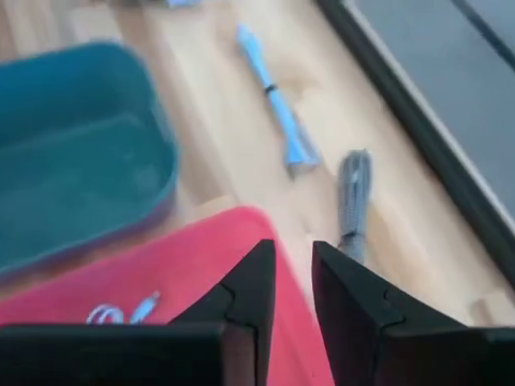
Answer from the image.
Looking at the image, is the teal bin seen at [47, 153] situated on the gripper's left or right? -> left
From the fingertips, how far forward (along the gripper axis) is the teal bin seen at [47, 153]? -> 200 mm
